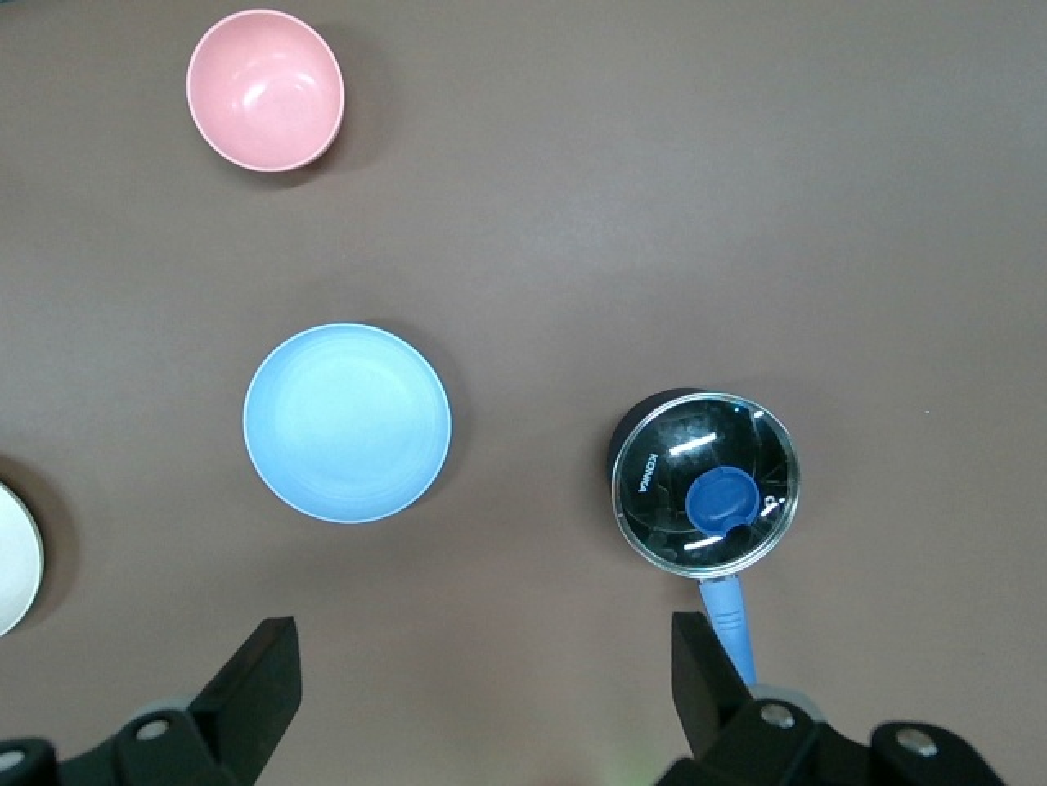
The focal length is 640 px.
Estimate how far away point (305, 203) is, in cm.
60.9
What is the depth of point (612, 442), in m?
0.627
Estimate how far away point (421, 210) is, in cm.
61.2
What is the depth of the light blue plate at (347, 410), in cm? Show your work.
Actual size ≈ 20.0 cm
Edges: (244, 424), (450, 424)
Size in the image = 450 - 244 = 206 px
Depth = focal length × actual size / size in the image = 640 × 20.0 / 206 = 62.1 cm
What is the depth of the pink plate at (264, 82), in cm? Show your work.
Actual size ≈ 13.3 cm
Edges: (187, 90), (342, 90)
Size in the image = 342 - 187 = 155 px
Depth = focal length × actual size / size in the image = 640 × 13.3 / 155 = 54.9 cm
